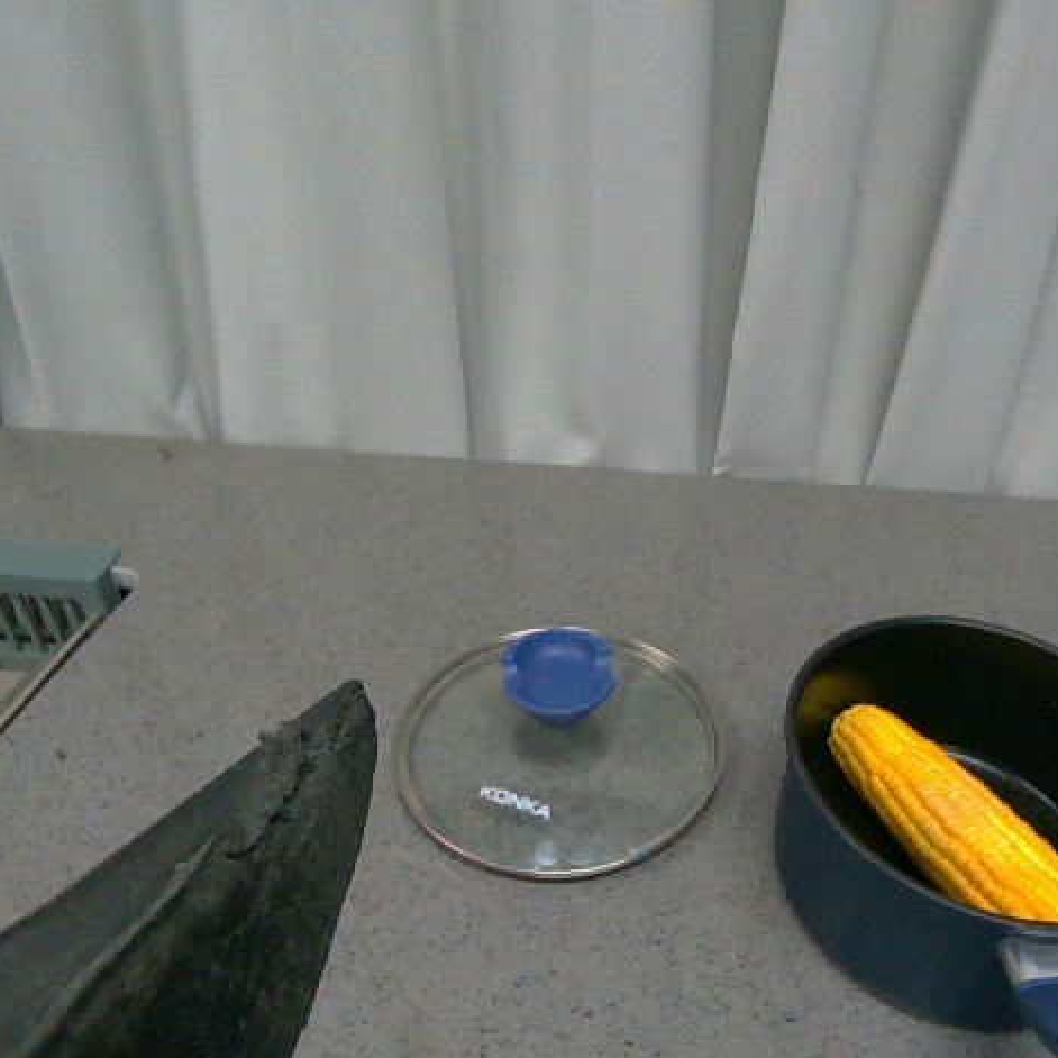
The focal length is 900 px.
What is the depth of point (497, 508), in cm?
67.0
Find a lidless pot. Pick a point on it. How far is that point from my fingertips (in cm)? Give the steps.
Where the fingertips would meet: pixel (750, 716), depth ≈ 10.2 cm
Lidless pot: pixel (1032, 719), depth ≈ 44.5 cm
Ahead = object depth − fingertip depth = 44.5 − 10.2 = 34.3 cm
Right of the fingertips ≈ 17.5 cm
Down from the fingertips ≈ 6.4 cm
Total distance = √(ahead² + right² + down²) = √(34.3² + 17.5² + 6.4²) = 39.0 cm
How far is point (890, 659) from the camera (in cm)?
44.9
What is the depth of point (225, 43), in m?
0.57
